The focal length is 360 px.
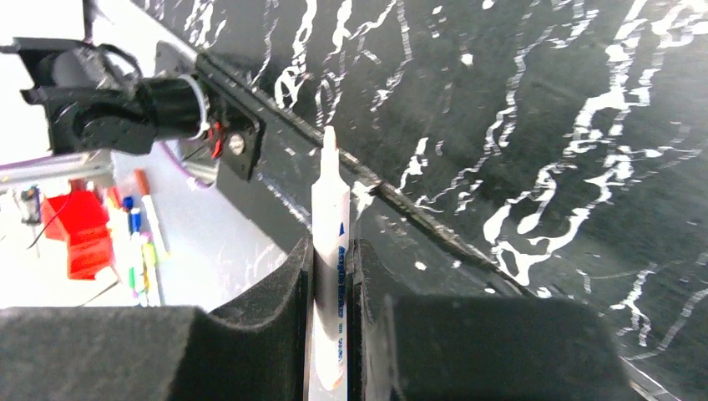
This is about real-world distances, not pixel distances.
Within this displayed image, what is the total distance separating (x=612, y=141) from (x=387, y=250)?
0.523 ft

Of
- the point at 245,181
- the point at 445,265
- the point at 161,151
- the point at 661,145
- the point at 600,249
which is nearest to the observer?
the point at 661,145

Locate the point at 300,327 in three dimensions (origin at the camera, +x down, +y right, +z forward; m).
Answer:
(0.028, -0.013, 0.084)

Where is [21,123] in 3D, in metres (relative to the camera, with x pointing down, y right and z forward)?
(-0.056, -0.232, 0.249)

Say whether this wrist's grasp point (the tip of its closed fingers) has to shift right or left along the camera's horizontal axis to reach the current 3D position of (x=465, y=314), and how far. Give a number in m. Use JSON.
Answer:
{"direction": "right", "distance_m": 0.018}

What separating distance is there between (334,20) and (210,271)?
0.358 meters

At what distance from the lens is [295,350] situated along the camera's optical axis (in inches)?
2.95

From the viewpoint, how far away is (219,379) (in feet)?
0.134

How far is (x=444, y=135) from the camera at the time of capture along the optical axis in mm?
225

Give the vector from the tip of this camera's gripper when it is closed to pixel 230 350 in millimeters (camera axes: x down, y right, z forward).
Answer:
(1, -7, -105)

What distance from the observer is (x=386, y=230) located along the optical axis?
10.87 inches

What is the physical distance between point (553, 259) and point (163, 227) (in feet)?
1.741

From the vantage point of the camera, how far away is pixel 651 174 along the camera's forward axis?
0.166 m

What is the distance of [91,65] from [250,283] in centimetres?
25.9

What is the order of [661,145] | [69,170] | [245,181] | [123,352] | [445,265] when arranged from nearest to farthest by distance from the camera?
[123,352]
[661,145]
[445,265]
[245,181]
[69,170]

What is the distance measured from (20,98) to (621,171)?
367mm

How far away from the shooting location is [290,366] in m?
0.068

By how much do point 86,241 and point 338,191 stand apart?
29.42 inches

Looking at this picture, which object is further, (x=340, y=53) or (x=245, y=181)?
(x=245, y=181)

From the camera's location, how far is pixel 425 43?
219 millimetres

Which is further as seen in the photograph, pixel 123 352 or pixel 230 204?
pixel 230 204

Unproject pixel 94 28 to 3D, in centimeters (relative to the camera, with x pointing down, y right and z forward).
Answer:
(-25.6, -37.9, 52.2)

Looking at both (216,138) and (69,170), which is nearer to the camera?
(216,138)

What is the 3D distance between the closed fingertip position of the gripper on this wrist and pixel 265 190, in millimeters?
223

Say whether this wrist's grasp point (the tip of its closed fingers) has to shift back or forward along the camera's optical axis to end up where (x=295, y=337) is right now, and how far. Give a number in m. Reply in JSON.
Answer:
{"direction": "back", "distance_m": 0.072}

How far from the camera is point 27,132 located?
254 millimetres

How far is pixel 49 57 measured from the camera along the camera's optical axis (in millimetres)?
266
